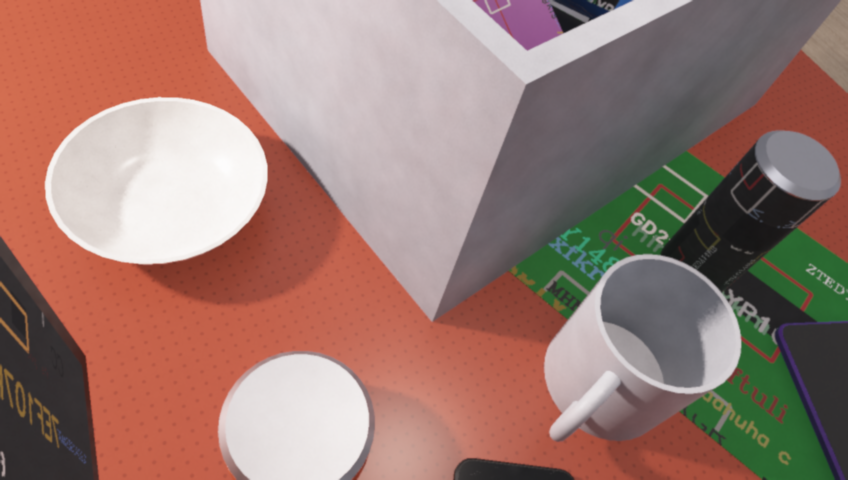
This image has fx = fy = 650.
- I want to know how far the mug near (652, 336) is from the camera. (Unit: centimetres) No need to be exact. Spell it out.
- forty-four centimetres
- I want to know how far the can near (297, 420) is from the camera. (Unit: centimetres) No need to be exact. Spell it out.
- thirty-six centimetres
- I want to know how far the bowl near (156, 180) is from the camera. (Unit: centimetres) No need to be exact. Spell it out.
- forty-six centimetres
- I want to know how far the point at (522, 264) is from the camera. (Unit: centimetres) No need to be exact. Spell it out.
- forty-eight centimetres
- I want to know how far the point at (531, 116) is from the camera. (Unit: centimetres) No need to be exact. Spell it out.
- twenty-nine centimetres
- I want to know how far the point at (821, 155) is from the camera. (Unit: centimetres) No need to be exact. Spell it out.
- thirty-nine centimetres
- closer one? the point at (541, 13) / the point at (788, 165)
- the point at (788, 165)
